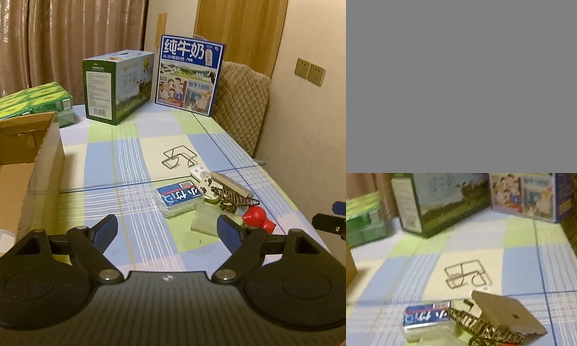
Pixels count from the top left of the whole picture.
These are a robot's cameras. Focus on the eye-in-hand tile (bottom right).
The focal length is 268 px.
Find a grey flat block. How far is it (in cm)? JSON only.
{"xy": [510, 314], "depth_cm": 37.3}
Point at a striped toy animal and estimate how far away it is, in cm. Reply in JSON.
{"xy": [485, 329], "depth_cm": 36.0}
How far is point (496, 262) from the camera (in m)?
0.561
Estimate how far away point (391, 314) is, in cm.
45.5
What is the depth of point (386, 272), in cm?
57.5
